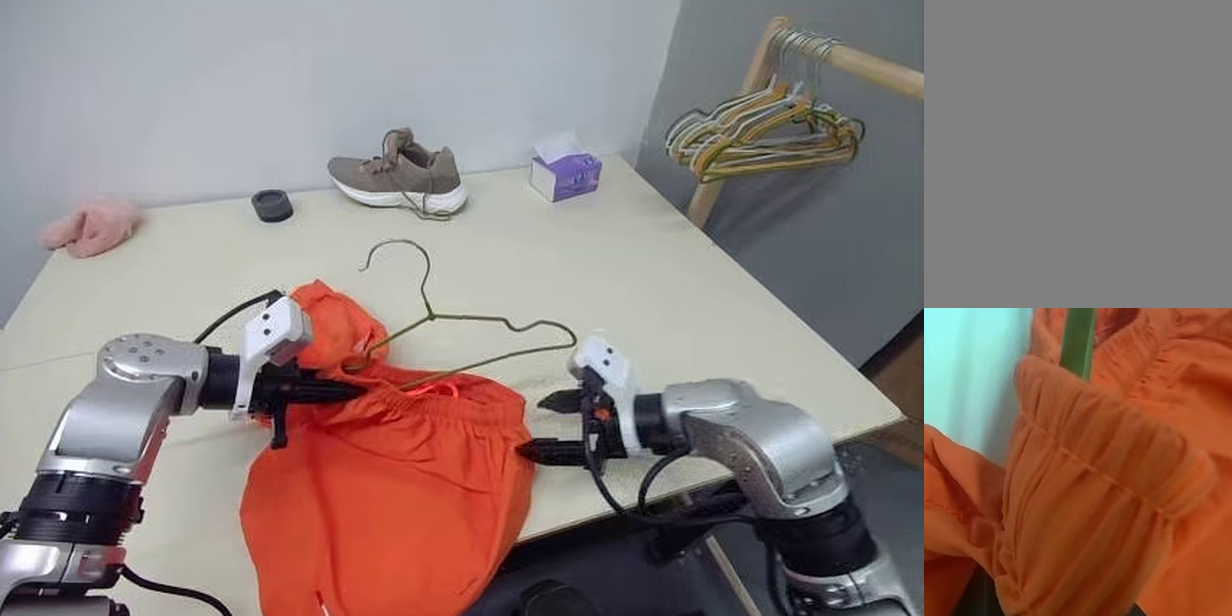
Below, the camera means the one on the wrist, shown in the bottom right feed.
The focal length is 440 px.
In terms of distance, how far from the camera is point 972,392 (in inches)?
7.63

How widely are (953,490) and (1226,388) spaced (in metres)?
0.09

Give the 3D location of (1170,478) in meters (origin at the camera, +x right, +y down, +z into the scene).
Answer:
(0.011, 0.002, 0.058)

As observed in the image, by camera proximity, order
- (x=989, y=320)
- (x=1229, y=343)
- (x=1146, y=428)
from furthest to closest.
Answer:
(x=989, y=320)
(x=1229, y=343)
(x=1146, y=428)

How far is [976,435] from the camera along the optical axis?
0.18 metres

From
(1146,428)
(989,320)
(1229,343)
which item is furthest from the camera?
(989,320)

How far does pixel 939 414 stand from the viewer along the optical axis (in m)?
0.18

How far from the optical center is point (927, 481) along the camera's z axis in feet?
0.30

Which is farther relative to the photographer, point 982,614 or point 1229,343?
point 1229,343

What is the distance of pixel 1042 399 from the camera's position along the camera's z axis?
2.62 inches

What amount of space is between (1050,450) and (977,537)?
0.068ft

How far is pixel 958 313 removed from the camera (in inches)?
8.48

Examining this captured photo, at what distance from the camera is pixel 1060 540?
59 mm

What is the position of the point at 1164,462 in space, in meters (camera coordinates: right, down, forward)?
(0.010, 0.000, 0.058)

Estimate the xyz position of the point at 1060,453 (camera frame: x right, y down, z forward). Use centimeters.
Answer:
(-0.3, -0.1, 6.2)

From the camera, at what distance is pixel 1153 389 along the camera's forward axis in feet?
0.44

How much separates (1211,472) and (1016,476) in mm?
27

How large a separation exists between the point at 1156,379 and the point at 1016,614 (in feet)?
0.31

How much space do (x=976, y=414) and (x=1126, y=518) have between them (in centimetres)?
14.2

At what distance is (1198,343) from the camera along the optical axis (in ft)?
0.48

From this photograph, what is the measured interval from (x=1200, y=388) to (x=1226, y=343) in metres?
0.02

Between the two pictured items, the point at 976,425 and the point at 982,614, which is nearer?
the point at 982,614
